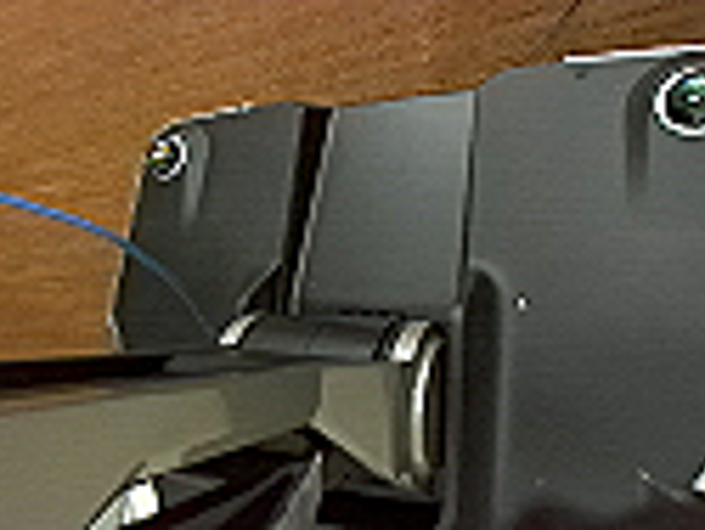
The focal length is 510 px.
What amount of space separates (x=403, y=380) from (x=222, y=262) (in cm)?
28.9

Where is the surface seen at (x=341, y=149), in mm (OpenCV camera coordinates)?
(-11, -127, 564)

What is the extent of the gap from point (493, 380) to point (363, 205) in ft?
0.742

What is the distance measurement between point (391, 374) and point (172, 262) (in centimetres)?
35.2

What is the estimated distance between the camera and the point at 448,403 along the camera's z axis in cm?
38.5

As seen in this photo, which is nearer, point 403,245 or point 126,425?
point 126,425

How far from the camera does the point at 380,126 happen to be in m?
0.551

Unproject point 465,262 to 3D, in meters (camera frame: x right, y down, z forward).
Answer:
(0.098, -0.002, 0.436)

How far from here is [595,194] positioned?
0.403m

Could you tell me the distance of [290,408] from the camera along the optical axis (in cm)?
25.0

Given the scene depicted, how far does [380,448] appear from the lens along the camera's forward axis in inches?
12.76

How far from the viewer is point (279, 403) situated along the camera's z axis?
242mm

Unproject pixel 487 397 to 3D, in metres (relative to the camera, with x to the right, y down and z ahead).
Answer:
(0.109, 0.107, 0.402)

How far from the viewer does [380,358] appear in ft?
1.154

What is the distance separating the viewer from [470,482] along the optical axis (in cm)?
39.5

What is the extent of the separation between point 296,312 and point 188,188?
20.4cm

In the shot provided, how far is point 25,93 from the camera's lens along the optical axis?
113.5 centimetres

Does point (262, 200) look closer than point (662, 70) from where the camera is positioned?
No

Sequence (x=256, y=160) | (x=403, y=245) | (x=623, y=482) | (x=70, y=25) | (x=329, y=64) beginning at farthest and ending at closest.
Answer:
(x=70, y=25)
(x=329, y=64)
(x=256, y=160)
(x=403, y=245)
(x=623, y=482)

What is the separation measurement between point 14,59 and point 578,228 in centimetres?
121.1

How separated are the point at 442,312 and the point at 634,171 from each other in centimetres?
19.8

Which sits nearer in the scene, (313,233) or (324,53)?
(313,233)

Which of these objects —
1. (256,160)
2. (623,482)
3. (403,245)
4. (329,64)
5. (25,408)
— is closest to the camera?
(25,408)
